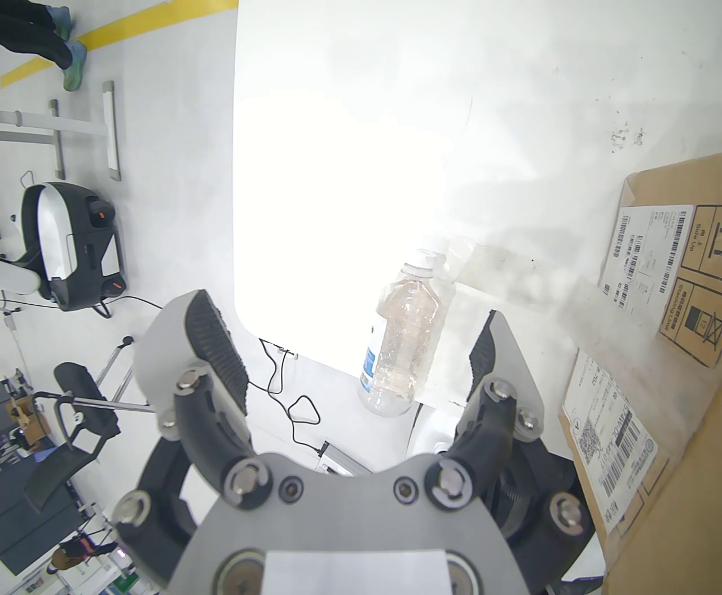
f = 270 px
Work out which of the floor seen at (x=282, y=388) and the spot at (x=372, y=41) is closer to the camera.
Answer: the spot at (x=372, y=41)
Does the camera see the spot at (x=80, y=369) at a greater distance than the spot at (x=216, y=95)? Yes or no?
Answer: yes
Is the camera more than 490 millimetres away from the spot at (x=542, y=370)? Yes or no?
Answer: no
